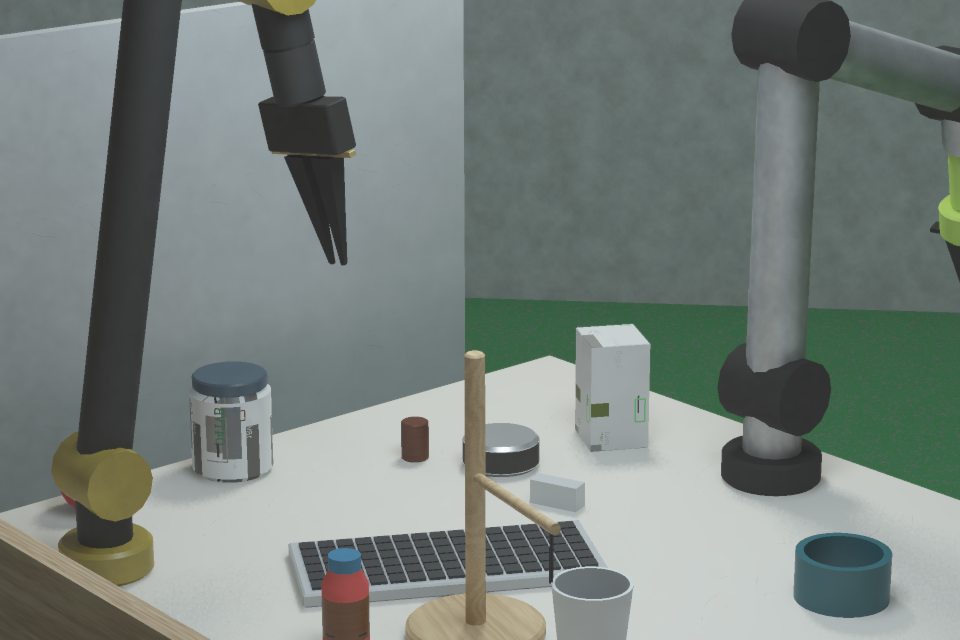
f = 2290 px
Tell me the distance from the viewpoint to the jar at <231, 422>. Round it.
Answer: approx. 2.5 meters
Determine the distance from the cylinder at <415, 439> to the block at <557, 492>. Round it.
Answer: approx. 0.2 meters
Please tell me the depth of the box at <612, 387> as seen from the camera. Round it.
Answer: approx. 2.6 meters
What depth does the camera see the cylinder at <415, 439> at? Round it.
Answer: approx. 2.5 meters
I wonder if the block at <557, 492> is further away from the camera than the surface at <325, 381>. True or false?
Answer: false
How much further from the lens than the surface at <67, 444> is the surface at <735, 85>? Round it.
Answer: approx. 3.1 meters
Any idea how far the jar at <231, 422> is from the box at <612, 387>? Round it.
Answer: approx. 0.4 meters
